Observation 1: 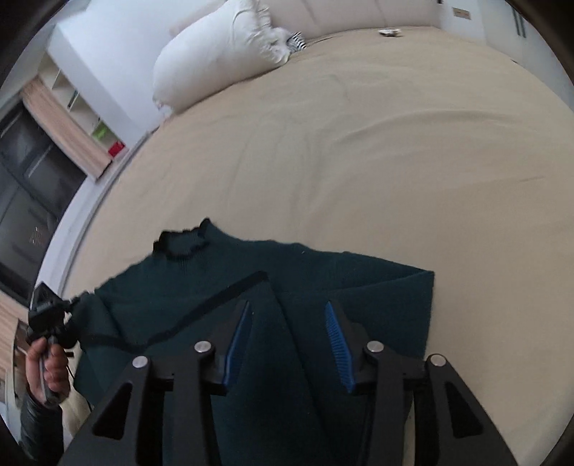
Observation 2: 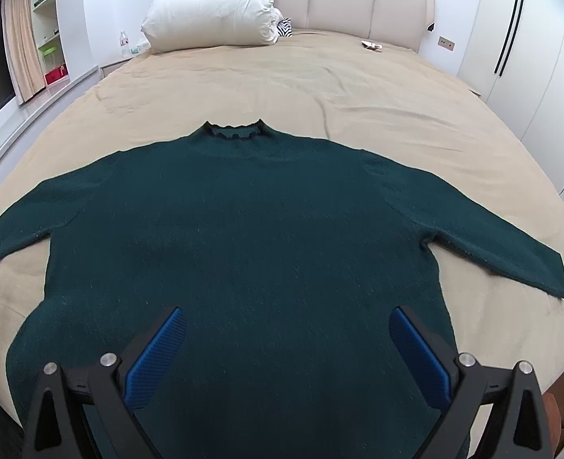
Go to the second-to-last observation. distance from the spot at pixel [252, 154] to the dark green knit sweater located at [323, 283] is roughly 24.2 cm
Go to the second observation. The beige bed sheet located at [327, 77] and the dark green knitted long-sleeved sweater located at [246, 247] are 58.7 cm apart.
